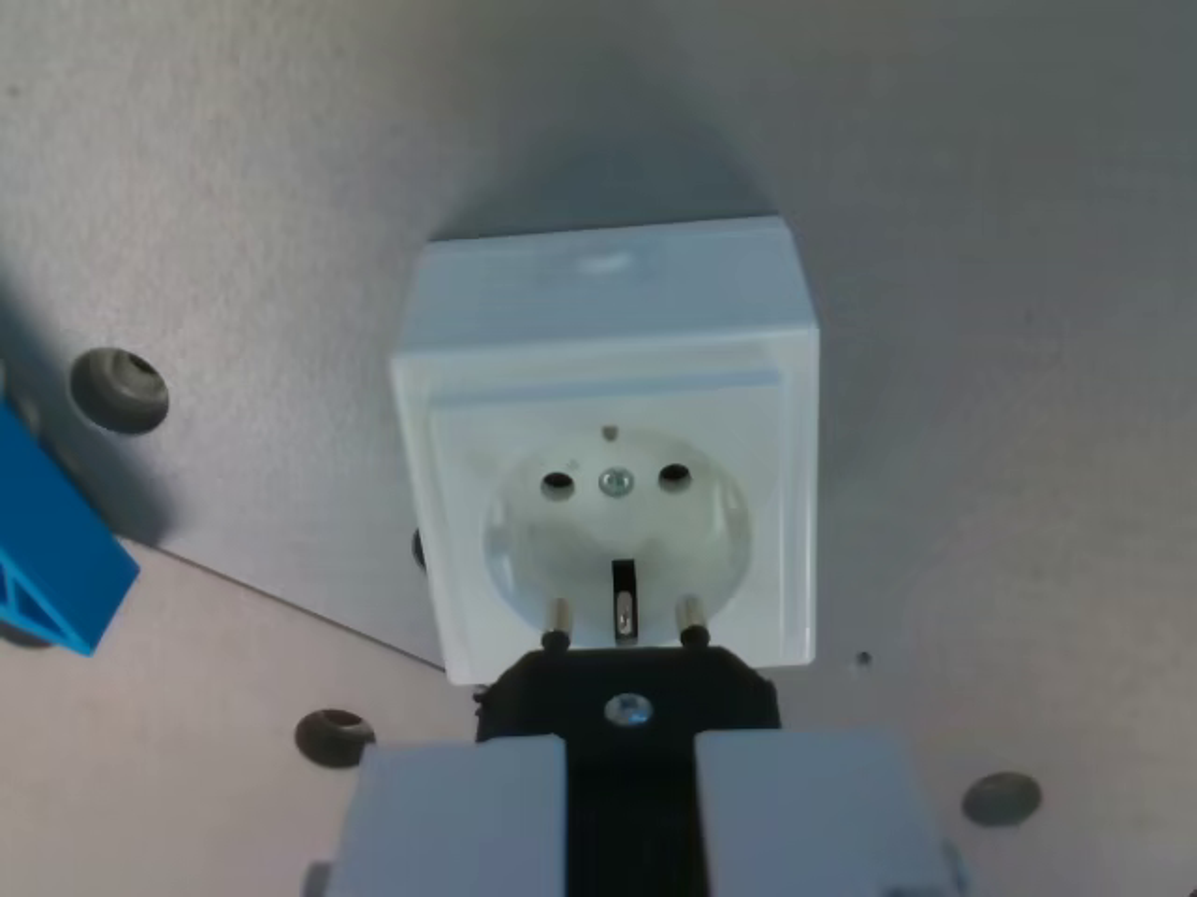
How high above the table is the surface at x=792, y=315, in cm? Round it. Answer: It's 4 cm up.
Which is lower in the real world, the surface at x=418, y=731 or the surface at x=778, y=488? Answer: The surface at x=418, y=731 is lower.
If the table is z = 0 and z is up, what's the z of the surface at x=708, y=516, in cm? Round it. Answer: Its height is 4 cm.
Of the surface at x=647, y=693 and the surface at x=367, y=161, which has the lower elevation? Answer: It's the surface at x=367, y=161.
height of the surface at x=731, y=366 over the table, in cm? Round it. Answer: It's 5 cm up.
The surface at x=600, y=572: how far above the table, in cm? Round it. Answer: Its height is 3 cm.
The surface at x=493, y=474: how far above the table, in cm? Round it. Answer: Its height is 5 cm.
